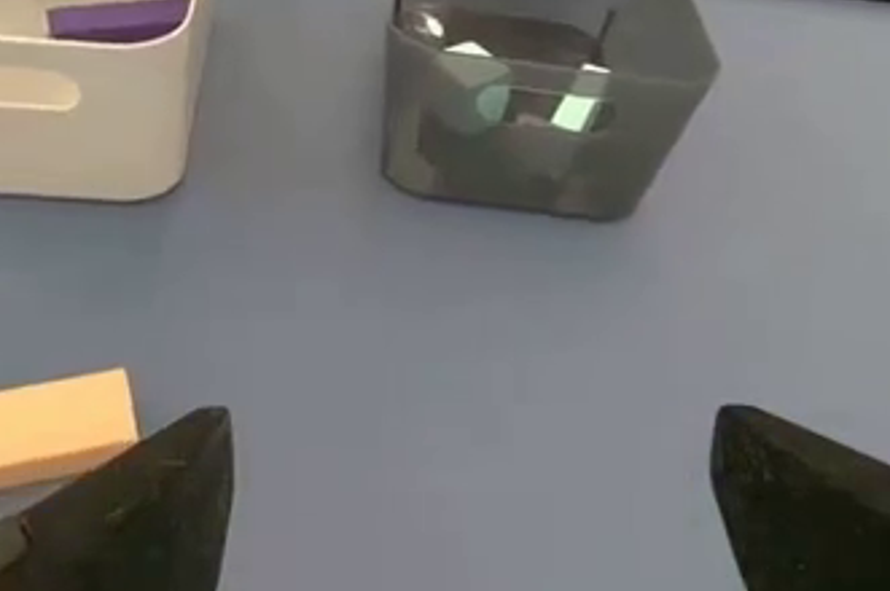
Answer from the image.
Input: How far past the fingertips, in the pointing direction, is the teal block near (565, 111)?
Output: Still 26.0 cm.
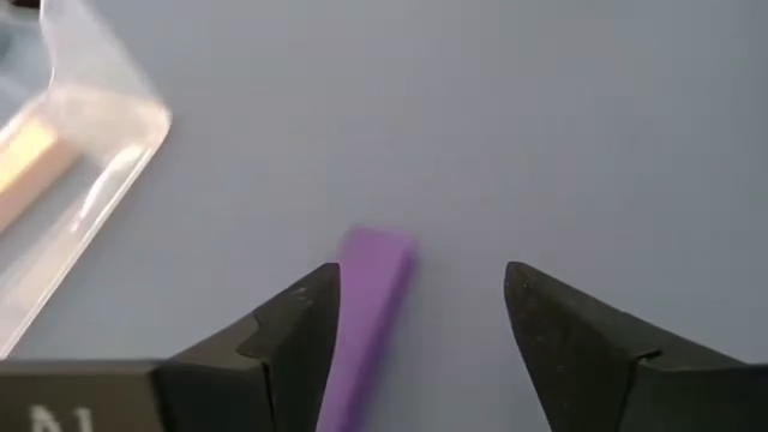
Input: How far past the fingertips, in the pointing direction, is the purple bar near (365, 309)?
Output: Still 2.3 cm.
